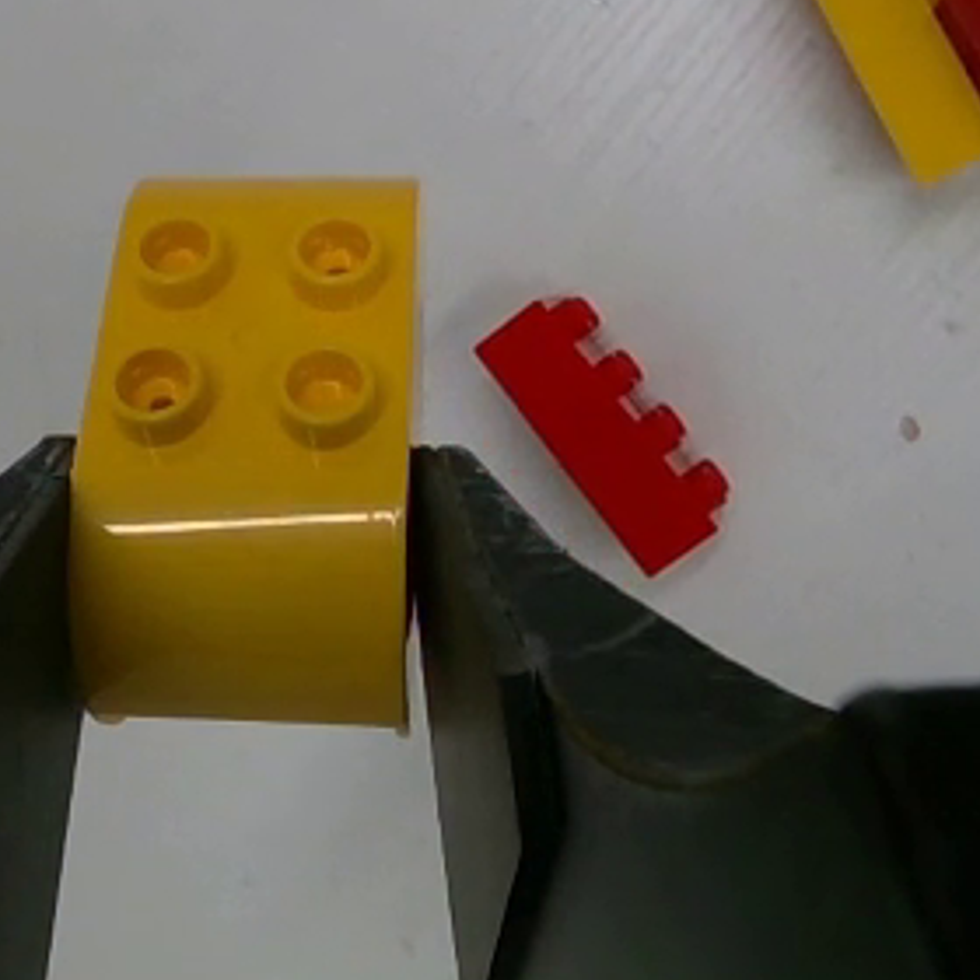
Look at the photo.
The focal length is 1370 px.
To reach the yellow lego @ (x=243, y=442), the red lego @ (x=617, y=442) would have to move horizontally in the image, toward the left.
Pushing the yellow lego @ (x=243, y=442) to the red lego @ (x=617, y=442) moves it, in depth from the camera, farther
